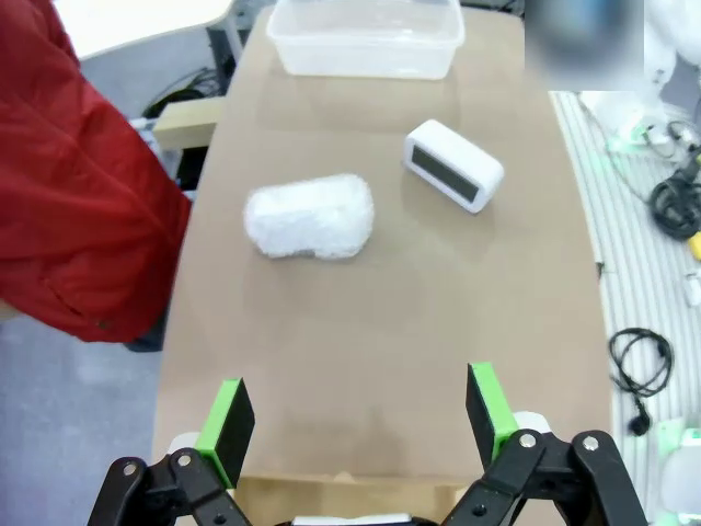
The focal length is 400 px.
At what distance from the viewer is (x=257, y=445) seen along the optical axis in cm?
43.6

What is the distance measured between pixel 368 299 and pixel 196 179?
1.354 meters

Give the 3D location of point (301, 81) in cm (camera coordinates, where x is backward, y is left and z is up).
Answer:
(-65.5, 9.2, 33.6)

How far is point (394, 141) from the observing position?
595 mm

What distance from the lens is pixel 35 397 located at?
1.348m

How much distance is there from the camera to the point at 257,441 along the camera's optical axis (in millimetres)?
438

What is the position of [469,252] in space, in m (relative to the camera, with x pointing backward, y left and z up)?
(-0.519, -0.156, 0.023)

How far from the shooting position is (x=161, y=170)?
0.637 meters

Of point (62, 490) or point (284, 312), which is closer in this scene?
point (284, 312)

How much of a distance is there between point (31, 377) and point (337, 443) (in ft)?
5.902

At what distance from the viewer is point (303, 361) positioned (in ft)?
1.554

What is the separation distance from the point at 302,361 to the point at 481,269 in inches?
10.22

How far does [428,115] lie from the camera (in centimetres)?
61.4

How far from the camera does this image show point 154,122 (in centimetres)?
162.6

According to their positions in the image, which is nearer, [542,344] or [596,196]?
[542,344]

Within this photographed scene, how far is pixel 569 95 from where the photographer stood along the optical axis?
32.14 inches

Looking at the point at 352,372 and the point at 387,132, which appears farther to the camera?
the point at 387,132

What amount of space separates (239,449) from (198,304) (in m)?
0.416

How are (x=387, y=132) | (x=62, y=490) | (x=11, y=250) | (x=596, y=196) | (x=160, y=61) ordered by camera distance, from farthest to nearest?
1. (x=160, y=61)
2. (x=62, y=490)
3. (x=596, y=196)
4. (x=387, y=132)
5. (x=11, y=250)

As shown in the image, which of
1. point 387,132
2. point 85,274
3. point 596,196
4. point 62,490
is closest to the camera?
point 85,274

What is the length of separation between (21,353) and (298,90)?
6.107 ft

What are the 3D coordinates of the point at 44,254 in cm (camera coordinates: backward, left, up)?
(-40.8, 40.3, 1.9)

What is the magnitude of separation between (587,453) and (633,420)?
64.6 cm
